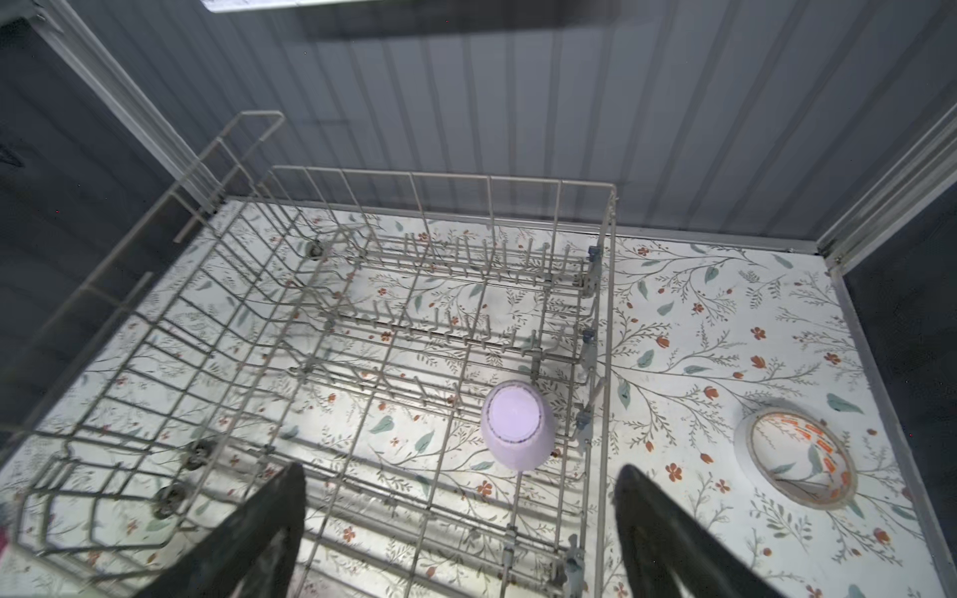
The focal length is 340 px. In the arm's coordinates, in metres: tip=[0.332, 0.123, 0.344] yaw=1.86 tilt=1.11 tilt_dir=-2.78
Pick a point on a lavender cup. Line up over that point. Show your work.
Lavender cup: at (516, 412)
Spot straight below the gripper: (501, 536)
Error right in the picture ≈ 0.024 m
Error up in the picture ≈ 0.076 m
Picture right, in the arm's axes = (cos(yaw), sin(yaw)) = (cos(1.86), sin(1.86)) = (-0.285, 0.958)
Picture up, in the arm's axes = (-sin(yaw), cos(yaw)) = (-0.958, -0.285)
Move = error right × picture right + error up × picture up = 0.024 × (-0.285, 0.958) + 0.076 × (-0.958, -0.285) = (-0.080, 0.001) m
Target = tip + move = (0.332, 0.123) + (-0.080, 0.001) = (0.252, 0.124) m
Length of the move = √((-0.080)² + 0.001²) = 0.080 m
Already lined up (within 0.02 m)? 0.080 ≥ 0.02, so no
